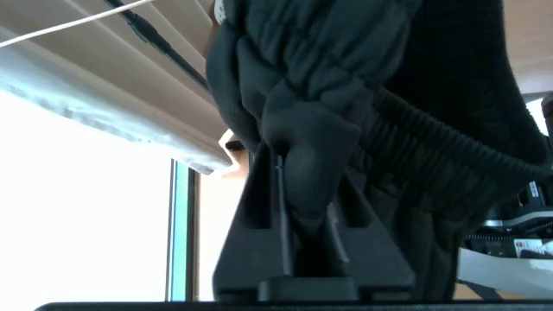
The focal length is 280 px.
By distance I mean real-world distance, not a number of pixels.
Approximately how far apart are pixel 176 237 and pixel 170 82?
2.384 feet

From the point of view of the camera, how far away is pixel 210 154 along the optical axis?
1.095 meters

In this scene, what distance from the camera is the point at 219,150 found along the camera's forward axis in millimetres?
1173

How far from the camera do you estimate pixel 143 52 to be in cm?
76.0

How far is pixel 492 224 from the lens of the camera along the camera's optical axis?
2.482 ft

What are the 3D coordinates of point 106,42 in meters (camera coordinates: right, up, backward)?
(-0.385, 0.259, -0.641)

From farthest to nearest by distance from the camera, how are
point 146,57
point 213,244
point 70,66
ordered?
point 213,244, point 146,57, point 70,66

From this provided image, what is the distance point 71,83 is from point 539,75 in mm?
1359

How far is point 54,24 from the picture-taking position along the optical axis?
0.536 m

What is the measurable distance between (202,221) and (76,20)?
0.924 metres

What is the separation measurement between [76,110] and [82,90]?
2.34 inches

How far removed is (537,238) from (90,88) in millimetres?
1127

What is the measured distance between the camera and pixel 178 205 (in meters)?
1.295

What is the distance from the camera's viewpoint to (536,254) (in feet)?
2.267

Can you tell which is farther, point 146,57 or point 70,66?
point 146,57

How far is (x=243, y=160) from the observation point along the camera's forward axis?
4.240 ft

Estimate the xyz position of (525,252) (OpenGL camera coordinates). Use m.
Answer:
(0.635, -0.246, -0.703)

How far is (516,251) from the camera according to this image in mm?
711

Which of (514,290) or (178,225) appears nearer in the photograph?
(514,290)

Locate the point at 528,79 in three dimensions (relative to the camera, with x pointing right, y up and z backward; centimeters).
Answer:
(88.2, 26.3, -96.8)

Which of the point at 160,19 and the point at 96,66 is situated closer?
the point at 96,66

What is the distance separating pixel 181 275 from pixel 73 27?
1.011 metres

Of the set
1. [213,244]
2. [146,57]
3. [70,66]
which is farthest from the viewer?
[213,244]
